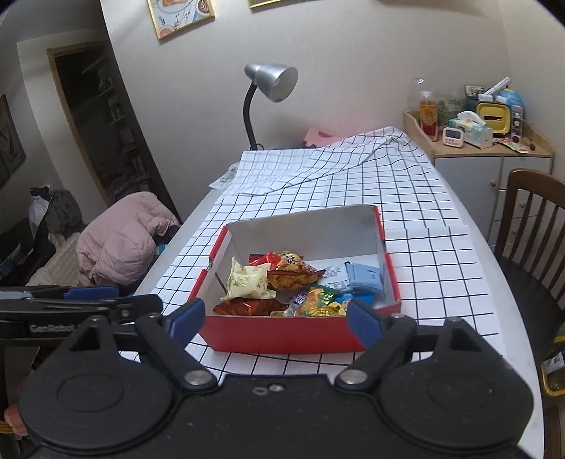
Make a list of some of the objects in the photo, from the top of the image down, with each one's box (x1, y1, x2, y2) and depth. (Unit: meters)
silver desk lamp: [243, 63, 298, 150], 0.719 m
bottle with orange liquid: [419, 91, 438, 142], 0.728 m
white wooden cabinet: [404, 112, 554, 246], 0.703 m
tissue box: [448, 119, 493, 149], 0.650 m
white digital clock: [442, 127, 464, 148], 0.705 m
checkered tablecloth: [153, 128, 505, 380], 0.403 m
pink jacket: [77, 192, 179, 286], 0.995 m
red cardboard box: [190, 205, 400, 354], 0.481 m
snack bag: [250, 252, 325, 290], 0.406 m
snack bag: [221, 257, 276, 301], 0.388 m
blue packet: [345, 262, 383, 293], 0.397 m
snack bag: [299, 286, 335, 317], 0.406 m
snack bag: [290, 292, 307, 309], 0.431 m
snack bag: [328, 293, 353, 316], 0.386 m
snack bag: [213, 298, 289, 316], 0.395 m
snack bag: [270, 307, 296, 317], 0.421 m

